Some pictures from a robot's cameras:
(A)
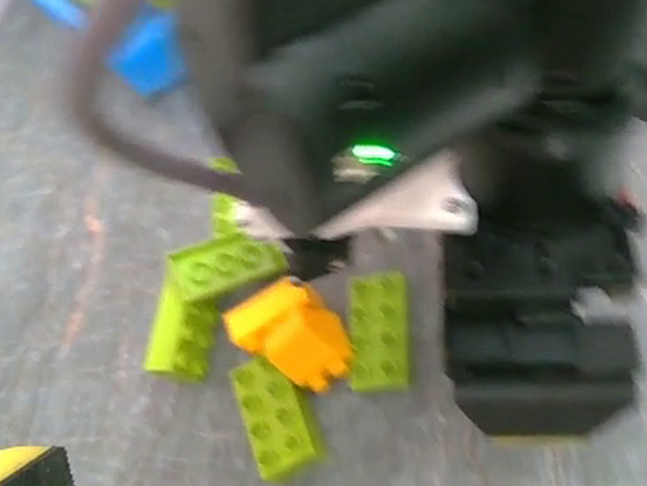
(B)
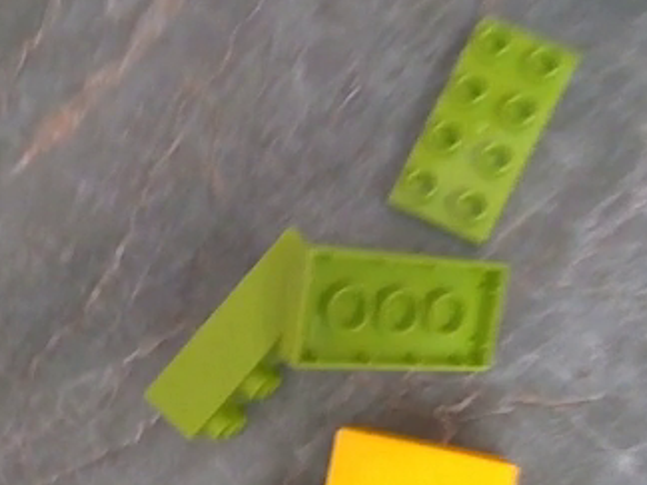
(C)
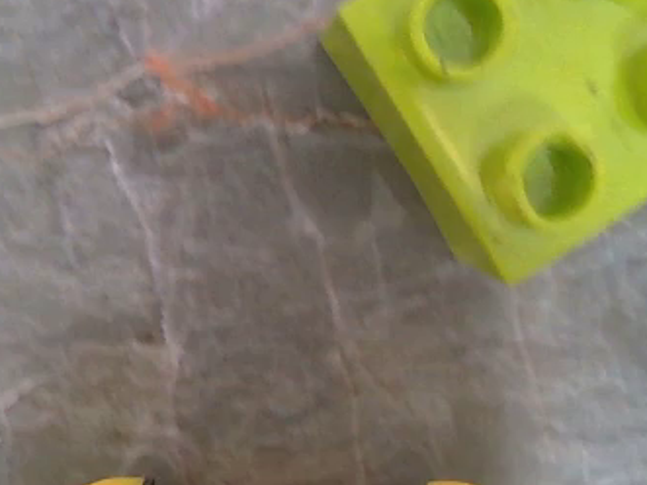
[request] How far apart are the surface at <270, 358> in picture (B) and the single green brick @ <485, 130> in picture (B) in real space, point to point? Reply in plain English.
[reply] About 9.4 centimeters.
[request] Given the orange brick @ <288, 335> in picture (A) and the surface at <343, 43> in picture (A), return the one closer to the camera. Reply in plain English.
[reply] That would be the surface at <343, 43> in picture (A).
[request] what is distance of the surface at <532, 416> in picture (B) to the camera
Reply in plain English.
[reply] The surface at <532, 416> in picture (B) sits about 23.3 centimeters away.
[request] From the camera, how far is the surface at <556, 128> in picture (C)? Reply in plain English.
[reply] It's roughly 7.1 centimeters from the lens.
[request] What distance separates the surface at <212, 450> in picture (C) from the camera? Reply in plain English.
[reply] 9.4 centimeters.
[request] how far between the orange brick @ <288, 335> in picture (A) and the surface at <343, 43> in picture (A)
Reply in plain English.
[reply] Around 25.4 centimeters, point to point.
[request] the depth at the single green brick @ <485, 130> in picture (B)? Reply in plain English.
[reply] I'd estimate 24.3 centimeters.
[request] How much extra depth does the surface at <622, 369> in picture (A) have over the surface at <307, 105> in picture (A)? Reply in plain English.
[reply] The gap is 8.8 centimeters.
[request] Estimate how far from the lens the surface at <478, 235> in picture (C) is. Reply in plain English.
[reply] Depth: 7.4 centimeters.
